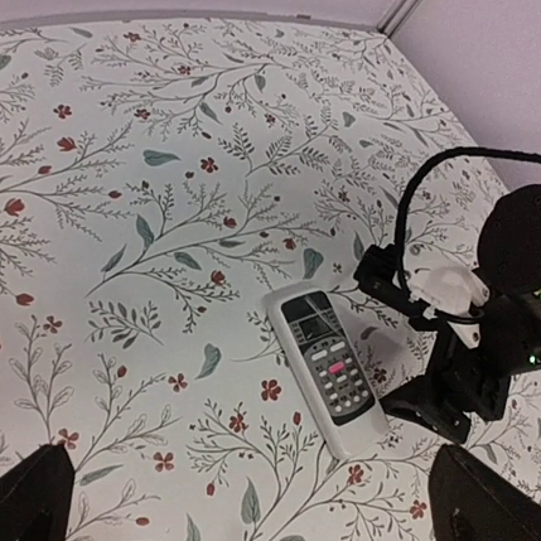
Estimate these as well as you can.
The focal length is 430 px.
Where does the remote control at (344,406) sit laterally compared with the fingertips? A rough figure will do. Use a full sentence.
Taken left-right from the claw, the remote control at (344,406) is located 3 inches right.
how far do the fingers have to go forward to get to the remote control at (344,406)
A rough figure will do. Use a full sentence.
The fingertips would draw level with the remote control at (344,406) after a forward move of 6 inches.
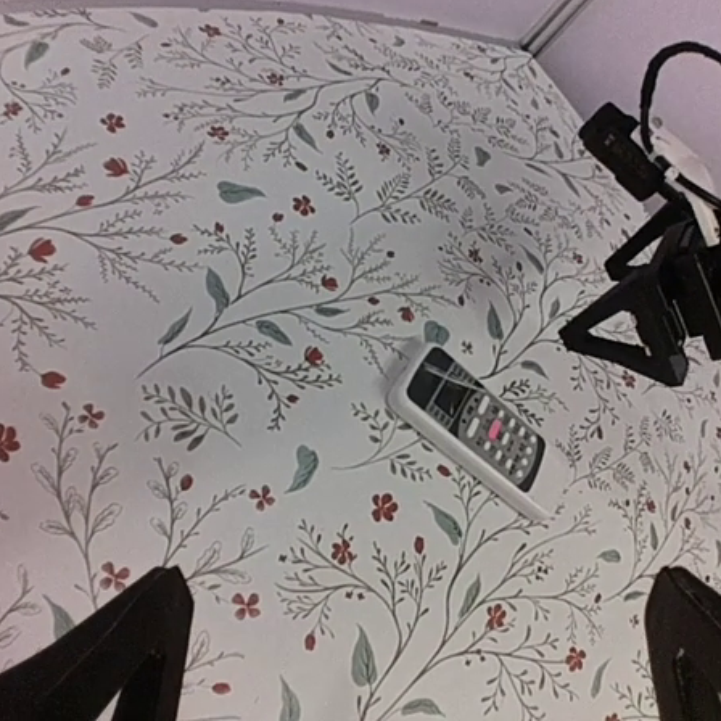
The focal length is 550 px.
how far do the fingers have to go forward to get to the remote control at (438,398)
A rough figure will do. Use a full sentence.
The fingertips would draw level with the remote control at (438,398) after a forward move of 8 inches.
